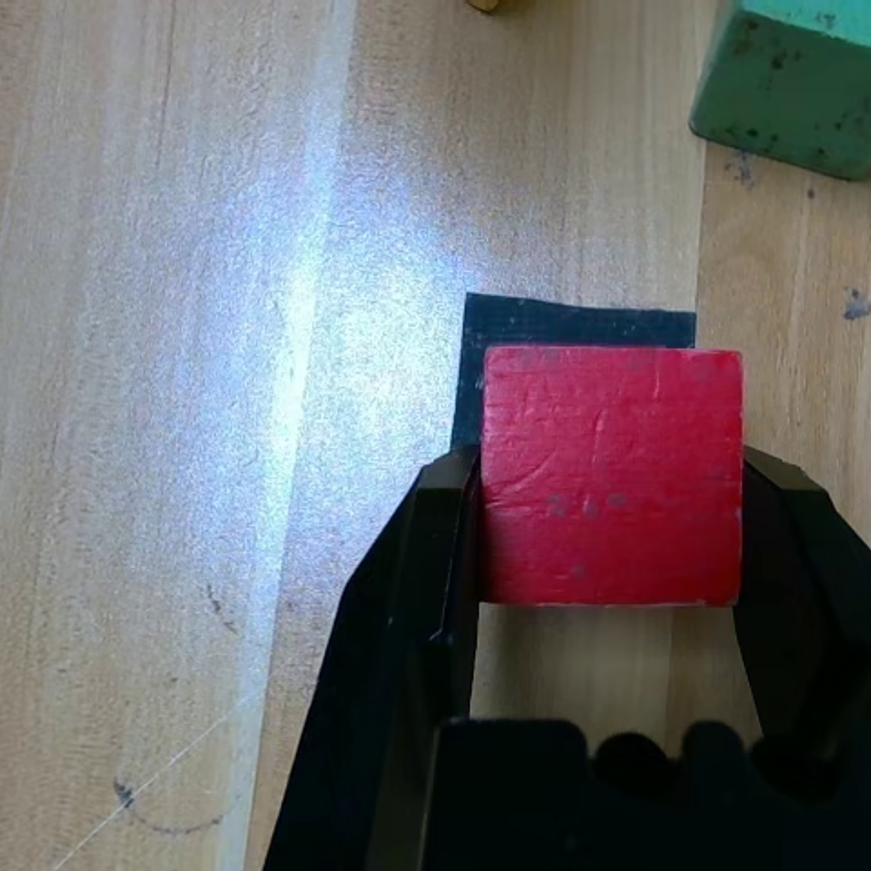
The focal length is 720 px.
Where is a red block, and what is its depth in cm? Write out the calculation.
Pixel: (612, 445)
Opposite edges: (481, 474), (741, 477)
Size in the image = √((741 - 481)² + (477 - 474)²) = 260 px
Actual size ≈ 4.1 cm
Depth = focal length × actual size / size in the image = 720 × 4.1 / 260 = 11.4 cm
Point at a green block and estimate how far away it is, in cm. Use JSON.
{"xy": [813, 82], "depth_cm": 13.8}
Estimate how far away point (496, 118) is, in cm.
16.3
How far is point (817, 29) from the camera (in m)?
0.126
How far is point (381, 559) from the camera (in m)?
0.092
